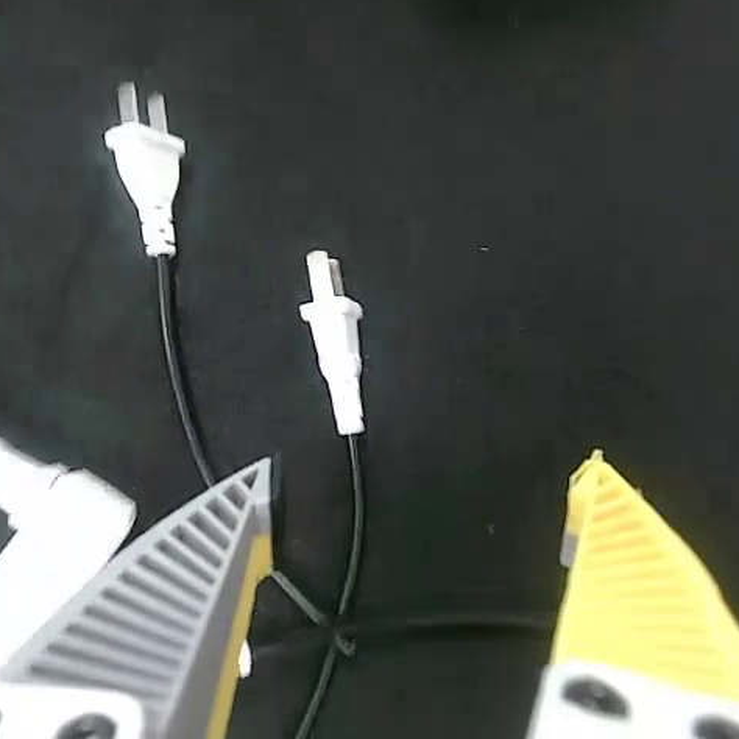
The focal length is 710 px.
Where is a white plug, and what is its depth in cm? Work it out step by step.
Position in the image: (150, 153)
Endpoints: (122, 179), (182, 157)
Size in the image = sqrt((182 - 122)^2 + (179 - 157)^2) = 64 px
Actual size ≈ 2.0 cm
Depth = focal length * actual size / size in the image = 710 * 2.0 / 64 = 22.2 cm
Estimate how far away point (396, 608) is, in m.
0.197
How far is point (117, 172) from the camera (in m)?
0.219
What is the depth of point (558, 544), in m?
0.210
